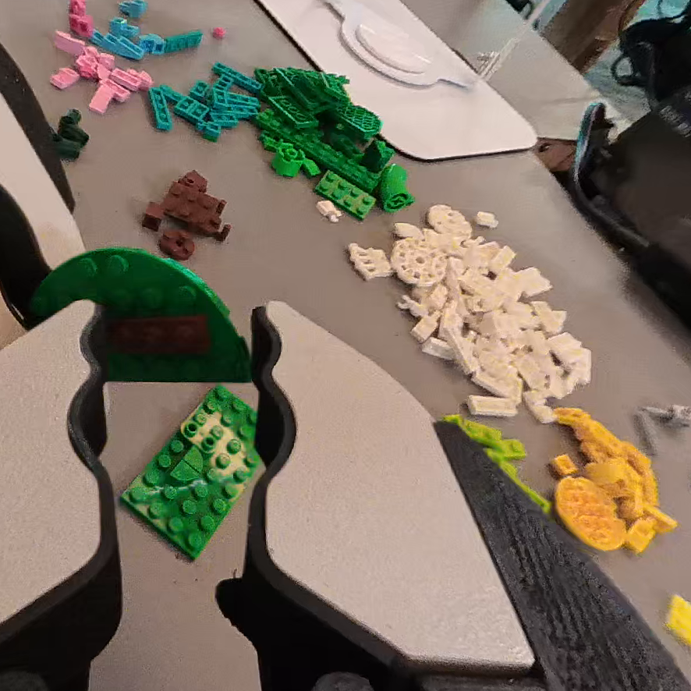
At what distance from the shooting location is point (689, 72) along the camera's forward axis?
212.5 centimetres

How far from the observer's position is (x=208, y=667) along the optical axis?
18.3cm

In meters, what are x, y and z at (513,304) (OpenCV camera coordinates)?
(0.080, -0.022, 0.367)

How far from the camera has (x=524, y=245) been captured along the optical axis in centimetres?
43.1

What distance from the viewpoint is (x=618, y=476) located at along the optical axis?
0.31 metres

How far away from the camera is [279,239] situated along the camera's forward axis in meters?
0.32

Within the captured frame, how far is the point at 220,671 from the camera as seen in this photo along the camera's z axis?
7.26 inches

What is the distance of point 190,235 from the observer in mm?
289

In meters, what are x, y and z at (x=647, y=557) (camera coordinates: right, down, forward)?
(0.120, 0.091, 0.313)

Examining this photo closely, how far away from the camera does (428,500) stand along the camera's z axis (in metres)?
0.09

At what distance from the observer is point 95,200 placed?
271mm

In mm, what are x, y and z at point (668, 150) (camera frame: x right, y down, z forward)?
(235, -152, 576)
